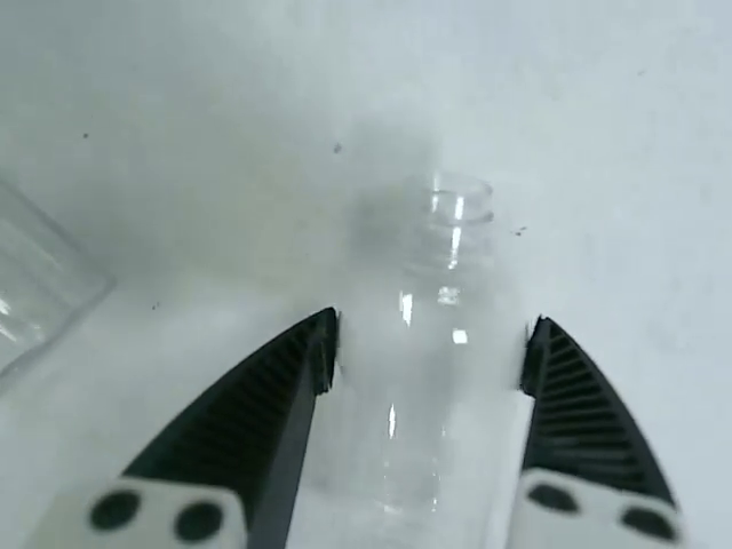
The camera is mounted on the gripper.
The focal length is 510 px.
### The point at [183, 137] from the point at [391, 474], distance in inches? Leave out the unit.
4.8

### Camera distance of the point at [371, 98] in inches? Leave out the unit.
5.4

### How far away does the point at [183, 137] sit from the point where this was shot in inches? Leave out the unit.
5.5

